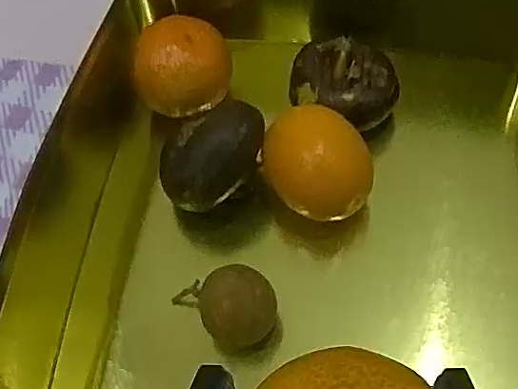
* **real length of the dark fruit located at [209, 157]:** 4.1 cm
